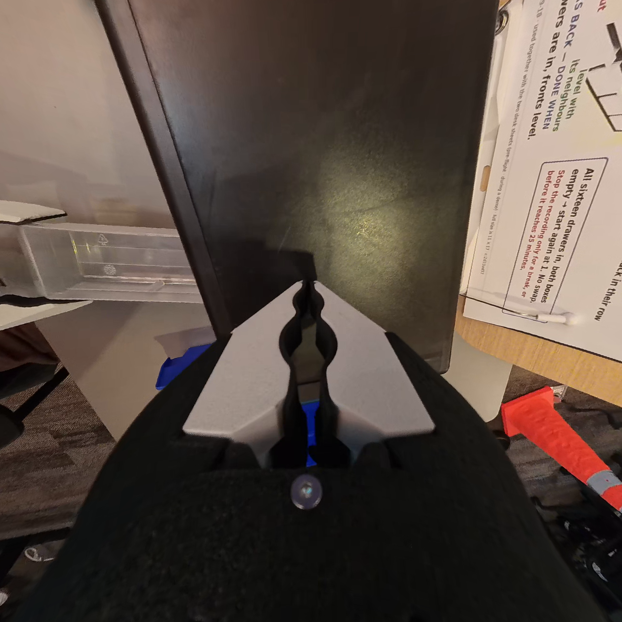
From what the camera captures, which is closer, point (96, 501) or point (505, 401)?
point (96, 501)

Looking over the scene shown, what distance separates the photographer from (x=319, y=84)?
0.372 ft

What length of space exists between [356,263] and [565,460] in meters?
1.84

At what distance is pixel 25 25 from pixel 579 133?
0.47 metres

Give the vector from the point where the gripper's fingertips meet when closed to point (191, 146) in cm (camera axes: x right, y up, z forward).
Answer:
(-5.3, 5.9, -3.5)

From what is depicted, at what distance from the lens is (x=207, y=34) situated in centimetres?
10.2

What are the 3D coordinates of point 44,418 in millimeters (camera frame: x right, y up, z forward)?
(-1212, -490, 1186)

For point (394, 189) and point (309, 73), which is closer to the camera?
point (309, 73)

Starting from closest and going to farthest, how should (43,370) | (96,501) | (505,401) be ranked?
1. (96,501)
2. (43,370)
3. (505,401)

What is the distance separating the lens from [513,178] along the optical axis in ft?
0.68

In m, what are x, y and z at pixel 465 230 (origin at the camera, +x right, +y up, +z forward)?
(0.091, 0.047, 0.153)

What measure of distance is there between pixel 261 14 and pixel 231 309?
0.13 meters

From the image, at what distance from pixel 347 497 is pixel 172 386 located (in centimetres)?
5.6

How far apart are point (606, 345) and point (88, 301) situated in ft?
1.39

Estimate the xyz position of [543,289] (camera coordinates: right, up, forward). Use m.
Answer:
(0.197, 0.018, 0.220)

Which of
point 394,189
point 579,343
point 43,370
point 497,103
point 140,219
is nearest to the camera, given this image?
point 394,189

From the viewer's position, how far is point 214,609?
0.122ft

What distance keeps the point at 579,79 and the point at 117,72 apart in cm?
38.5

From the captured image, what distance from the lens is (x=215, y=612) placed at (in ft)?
0.12

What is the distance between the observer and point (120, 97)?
267 mm

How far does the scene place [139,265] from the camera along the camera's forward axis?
22.2 centimetres

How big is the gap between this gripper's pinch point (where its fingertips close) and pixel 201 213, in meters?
0.07

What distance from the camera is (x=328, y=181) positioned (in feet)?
0.43

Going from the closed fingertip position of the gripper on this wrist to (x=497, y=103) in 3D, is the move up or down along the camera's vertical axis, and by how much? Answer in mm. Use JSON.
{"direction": "up", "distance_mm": 140}

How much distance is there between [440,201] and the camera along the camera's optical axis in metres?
0.14

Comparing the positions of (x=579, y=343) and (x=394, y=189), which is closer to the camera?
(x=394, y=189)

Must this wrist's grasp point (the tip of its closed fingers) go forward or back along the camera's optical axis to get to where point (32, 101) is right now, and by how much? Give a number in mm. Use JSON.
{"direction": "forward", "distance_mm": 108}
